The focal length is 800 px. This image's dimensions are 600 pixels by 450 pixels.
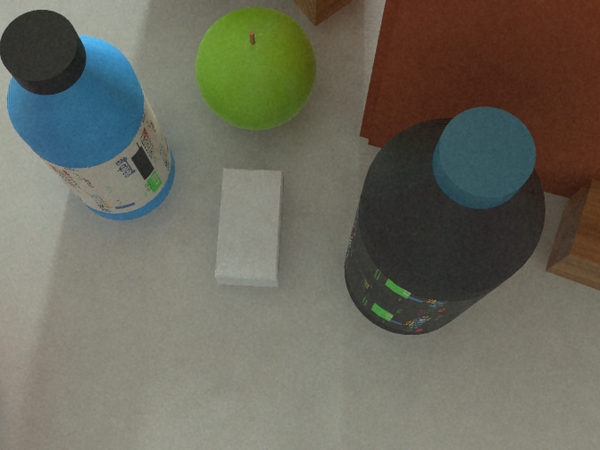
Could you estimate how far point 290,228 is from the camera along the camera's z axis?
44.0cm

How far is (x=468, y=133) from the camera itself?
25.1cm

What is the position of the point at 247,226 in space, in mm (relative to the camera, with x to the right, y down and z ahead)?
(-27, 1, 416)

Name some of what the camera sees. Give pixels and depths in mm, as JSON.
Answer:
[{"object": "bottle", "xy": [444, 220], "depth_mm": 273}, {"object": "block", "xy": [250, 228], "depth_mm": 416}]

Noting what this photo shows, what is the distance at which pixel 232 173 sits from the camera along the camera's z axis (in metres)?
0.424

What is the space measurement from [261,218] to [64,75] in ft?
0.476

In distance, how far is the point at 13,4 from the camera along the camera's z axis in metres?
0.475

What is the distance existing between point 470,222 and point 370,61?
21.7cm

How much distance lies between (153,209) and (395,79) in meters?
0.158

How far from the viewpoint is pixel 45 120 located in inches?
12.78

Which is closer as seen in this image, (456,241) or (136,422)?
(456,241)

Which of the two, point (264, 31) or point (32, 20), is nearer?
point (32, 20)

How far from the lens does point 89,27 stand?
0.471 metres

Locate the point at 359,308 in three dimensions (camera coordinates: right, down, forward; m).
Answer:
(0.031, 0.044, 0.423)

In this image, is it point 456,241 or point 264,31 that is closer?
point 456,241

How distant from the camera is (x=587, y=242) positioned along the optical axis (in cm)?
39.5

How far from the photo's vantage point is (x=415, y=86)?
366 millimetres

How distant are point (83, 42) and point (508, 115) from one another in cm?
17.7
